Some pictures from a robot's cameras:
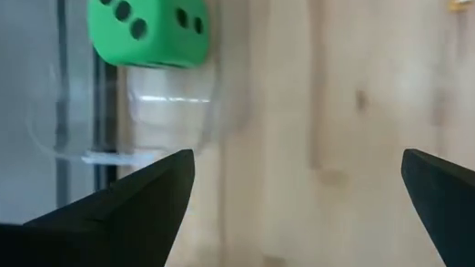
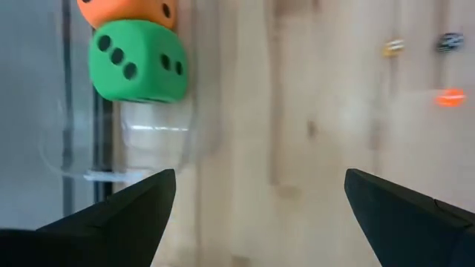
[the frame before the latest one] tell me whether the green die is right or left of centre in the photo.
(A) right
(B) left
B
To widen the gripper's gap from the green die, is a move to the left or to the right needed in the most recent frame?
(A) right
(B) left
A
